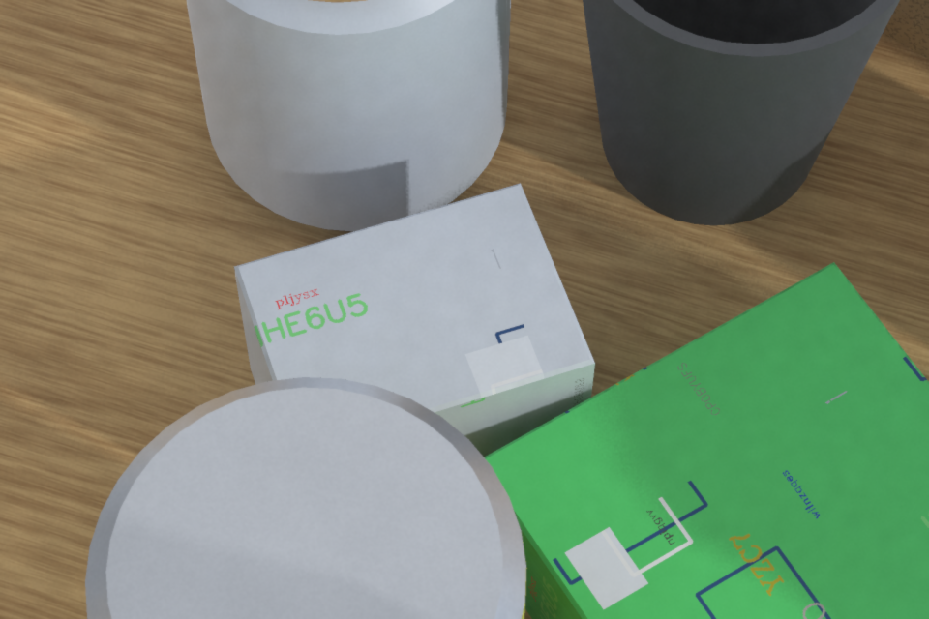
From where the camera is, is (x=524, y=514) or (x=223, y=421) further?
(x=524, y=514)

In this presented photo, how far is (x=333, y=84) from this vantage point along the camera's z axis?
0.494 meters

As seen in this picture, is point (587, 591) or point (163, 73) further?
point (163, 73)

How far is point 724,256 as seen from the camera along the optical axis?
55.1 centimetres

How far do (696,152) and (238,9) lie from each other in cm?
10.7

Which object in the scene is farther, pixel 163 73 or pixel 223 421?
pixel 163 73

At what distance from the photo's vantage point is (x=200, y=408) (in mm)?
412

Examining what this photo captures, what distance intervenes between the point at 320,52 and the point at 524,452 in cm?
9.1

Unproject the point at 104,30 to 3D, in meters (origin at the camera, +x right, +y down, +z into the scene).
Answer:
(-0.088, -0.068, 0.580)

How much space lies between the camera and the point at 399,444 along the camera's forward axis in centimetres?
40.6

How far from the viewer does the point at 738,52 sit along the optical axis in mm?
475

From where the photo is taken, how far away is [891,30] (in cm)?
57.8

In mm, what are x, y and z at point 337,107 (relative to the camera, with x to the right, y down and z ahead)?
(-27, -43, 501)

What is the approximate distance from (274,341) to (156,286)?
0.231 ft

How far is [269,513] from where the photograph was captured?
1.311 feet

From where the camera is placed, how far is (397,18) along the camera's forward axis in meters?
0.478

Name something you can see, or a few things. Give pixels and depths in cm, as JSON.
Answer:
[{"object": "box", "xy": [428, 316], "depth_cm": 48.7}]

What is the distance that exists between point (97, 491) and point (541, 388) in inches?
4.16
